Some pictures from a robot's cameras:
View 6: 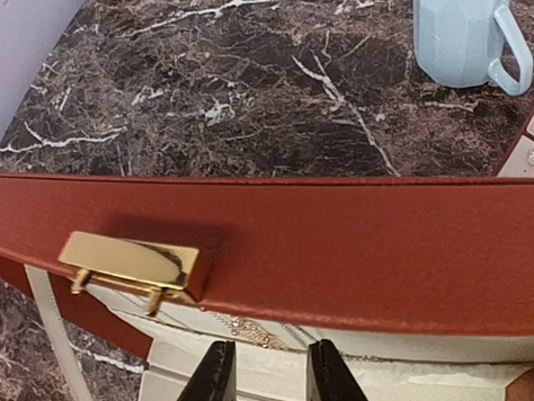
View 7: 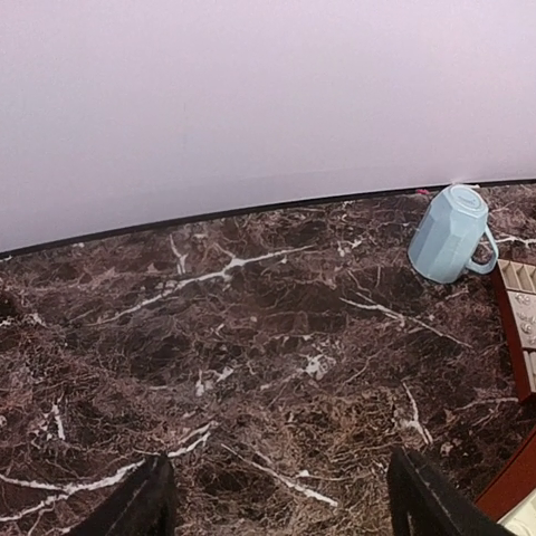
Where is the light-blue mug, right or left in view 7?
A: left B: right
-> B
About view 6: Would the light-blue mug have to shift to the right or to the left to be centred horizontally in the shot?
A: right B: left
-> B
